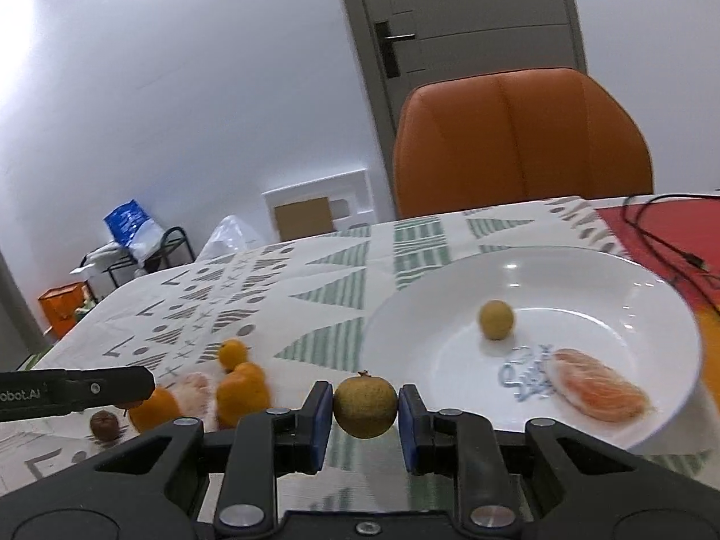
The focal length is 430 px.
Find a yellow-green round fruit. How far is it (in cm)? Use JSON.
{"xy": [364, 406], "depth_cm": 12.7}
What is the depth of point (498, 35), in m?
1.38
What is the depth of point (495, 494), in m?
0.06
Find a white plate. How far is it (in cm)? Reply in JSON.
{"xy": [642, 301], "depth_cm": 24.1}
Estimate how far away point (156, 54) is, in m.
1.53
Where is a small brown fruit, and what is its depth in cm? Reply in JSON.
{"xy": [103, 423], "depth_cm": 27.9}
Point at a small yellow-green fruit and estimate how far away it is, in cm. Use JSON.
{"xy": [496, 319], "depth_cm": 27.9}
